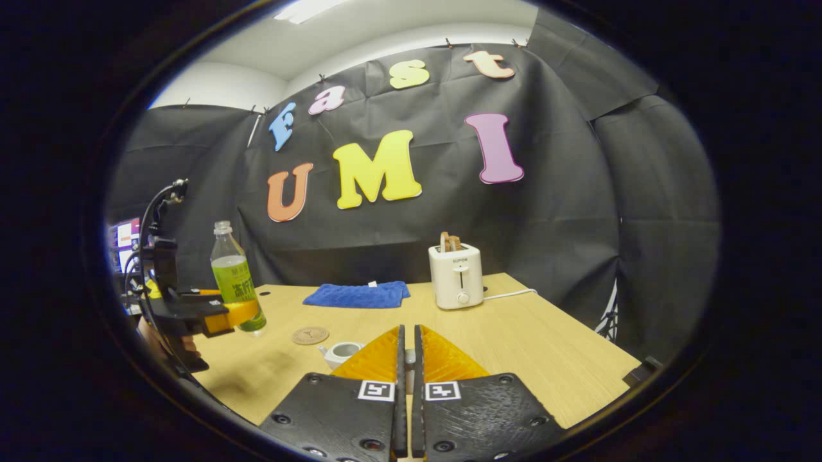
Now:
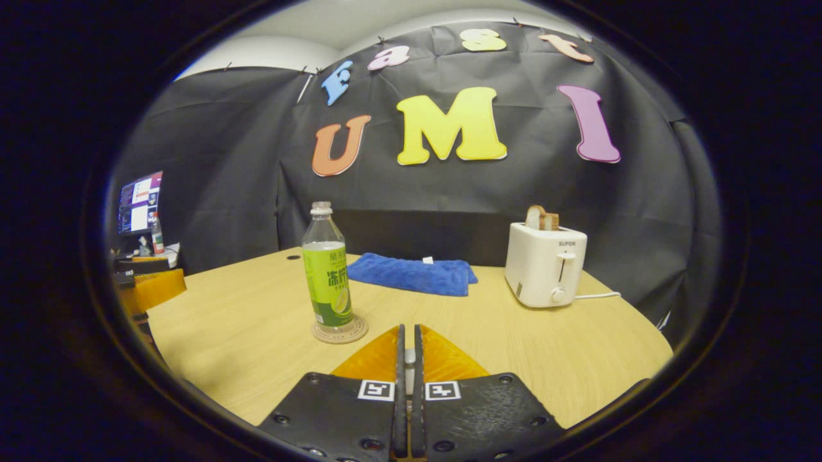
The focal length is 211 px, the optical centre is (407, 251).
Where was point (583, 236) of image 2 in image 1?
[476, 252]
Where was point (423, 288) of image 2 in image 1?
[367, 305]
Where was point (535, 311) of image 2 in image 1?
[451, 312]
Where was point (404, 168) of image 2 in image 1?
[343, 211]
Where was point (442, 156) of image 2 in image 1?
[371, 199]
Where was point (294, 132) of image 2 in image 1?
[248, 178]
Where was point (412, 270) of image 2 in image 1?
[359, 293]
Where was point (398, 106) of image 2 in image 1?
[334, 155]
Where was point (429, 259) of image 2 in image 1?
[373, 283]
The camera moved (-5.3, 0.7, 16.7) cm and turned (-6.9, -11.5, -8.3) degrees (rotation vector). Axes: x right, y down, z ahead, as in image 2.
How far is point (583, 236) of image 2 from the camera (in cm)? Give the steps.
Match in image 1: (476, 252)
Lens distortion: too large to triangulate
Depth ≈ 28.6 cm
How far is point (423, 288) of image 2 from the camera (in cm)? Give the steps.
Match in image 1: (367, 305)
Lens distortion: too large to triangulate
Depth ≈ 46.1 cm
